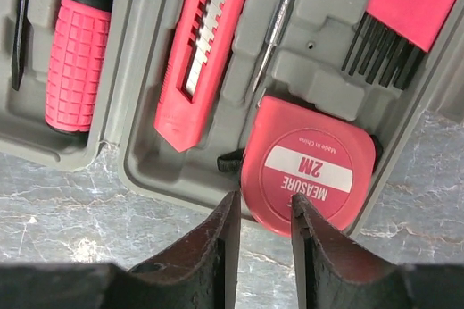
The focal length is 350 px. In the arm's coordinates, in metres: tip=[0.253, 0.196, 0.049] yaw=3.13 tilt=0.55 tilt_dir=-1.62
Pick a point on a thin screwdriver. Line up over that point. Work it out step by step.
Thin screwdriver: pixel (285, 6)
Where the gripper would land: (264, 196)
Error right in the picture ≈ 0.010 m
Error up in the picture ≈ 0.078 m
Picture right, in the arm's axes = (cos(yaw), sin(yaw)) = (cos(3.13), sin(3.13)) = (-1.000, 0.012)
Picture up, in the arm's axes = (-sin(yaw), cos(yaw)) = (-0.012, -1.000)
Move = error right * picture right + error up * picture up = 0.010 * (-1.000, 0.012) + 0.078 * (-0.012, -1.000) = (-0.011, -0.078) m
New position = tip + move = (0.253, 0.196) + (-0.011, -0.078) = (0.242, 0.118) m
Distance to move = sqrt((-0.011)^2 + (-0.078)^2) = 0.079 m
Lined up before moving (within 0.02 m)? 0.079 >= 0.02, so no
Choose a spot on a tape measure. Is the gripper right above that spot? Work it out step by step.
Tape measure: pixel (307, 171)
Where the gripper would land: (264, 196)
Error right in the picture ≈ 0.019 m
Error up in the picture ≈ 0.009 m
Picture right, in the arm's axes = (cos(yaw), sin(yaw)) = (cos(3.13), sin(3.13)) = (-1.000, 0.012)
Picture up, in the arm's axes = (-sin(yaw), cos(yaw)) = (-0.012, -1.000)
Move = error right * picture right + error up * picture up = 0.019 * (-1.000, 0.012) + 0.009 * (-0.012, -1.000) = (-0.019, -0.009) m
New position = tip + move = (0.253, 0.196) + (-0.019, -0.009) = (0.234, 0.187) m
Distance to move = sqrt((-0.019)^2 + (-0.009)^2) = 0.021 m
Lined up (within 0.02 m)? 0.021 >= 0.02, so no
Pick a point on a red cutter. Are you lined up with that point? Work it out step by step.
Red cutter: pixel (201, 43)
Where the gripper would land: (264, 196)
Error right in the picture ≈ -0.026 m
Error up in the picture ≈ 0.064 m
Picture right, in the arm's axes = (cos(yaw), sin(yaw)) = (cos(3.13), sin(3.13)) = (-1.000, 0.012)
Picture up, in the arm's axes = (-sin(yaw), cos(yaw)) = (-0.012, -1.000)
Move = error right * picture right + error up * picture up = -0.026 * (-1.000, 0.012) + 0.064 * (-0.012, -1.000) = (0.025, -0.064) m
New position = tip + move = (0.253, 0.196) + (0.025, -0.064) = (0.278, 0.132) m
Distance to move = sqrt(0.025^2 + (-0.064)^2) = 0.069 m
Lined up (within 0.02 m)? 0.069 >= 0.02, so no
